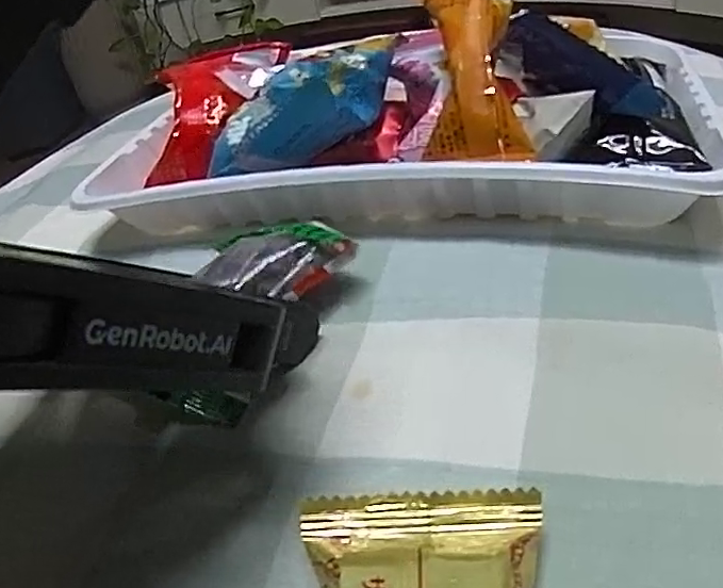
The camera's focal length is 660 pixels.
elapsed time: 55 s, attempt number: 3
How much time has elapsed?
55 seconds have elapsed.
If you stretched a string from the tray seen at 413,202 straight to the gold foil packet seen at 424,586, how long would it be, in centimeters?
Between the tray seen at 413,202 and the gold foil packet seen at 424,586, the distance is 15.6 cm.
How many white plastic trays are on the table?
There is one white plastic tray.
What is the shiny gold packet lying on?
It is lying on the checked tablecloth.
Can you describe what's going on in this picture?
A black gripper reaches in from the left over a table with a pale green and white checked cloth, next to a small packet with green and red on it. Behind it is a white plastic container full of colorful wrapped packets. A shiny gold packet lies in the foreground.
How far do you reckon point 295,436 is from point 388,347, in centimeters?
Between point 295,436 and point 388,347, the distance is 3.9 cm.
